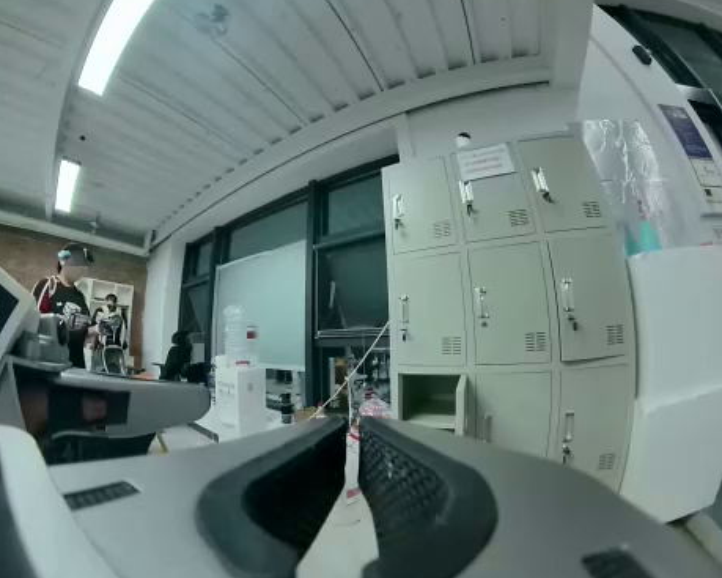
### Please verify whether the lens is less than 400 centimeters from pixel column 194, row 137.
yes

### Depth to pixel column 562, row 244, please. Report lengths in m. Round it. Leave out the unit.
0.69

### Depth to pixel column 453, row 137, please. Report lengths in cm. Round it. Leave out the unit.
142

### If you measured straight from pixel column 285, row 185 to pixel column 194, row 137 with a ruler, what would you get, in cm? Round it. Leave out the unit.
103

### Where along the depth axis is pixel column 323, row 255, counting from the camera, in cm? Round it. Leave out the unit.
209

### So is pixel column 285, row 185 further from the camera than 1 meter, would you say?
yes

